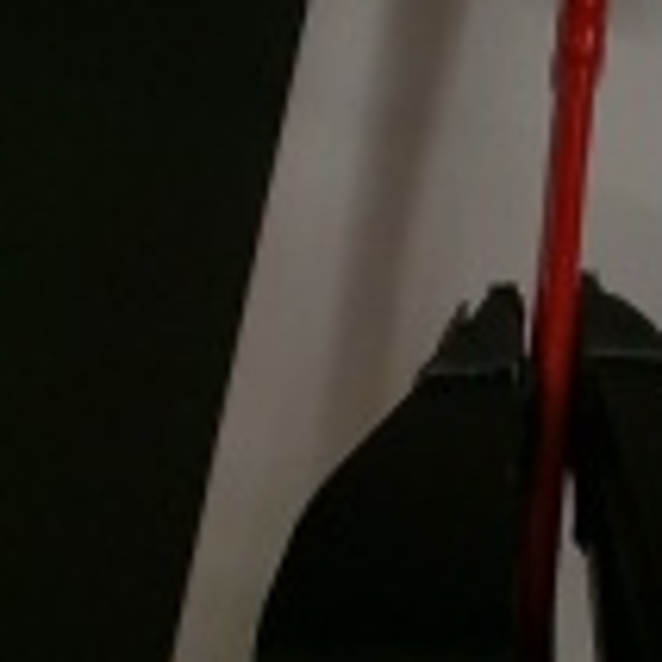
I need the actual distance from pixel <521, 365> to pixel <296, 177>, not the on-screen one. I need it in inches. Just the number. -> 4
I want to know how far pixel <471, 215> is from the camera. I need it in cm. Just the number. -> 21
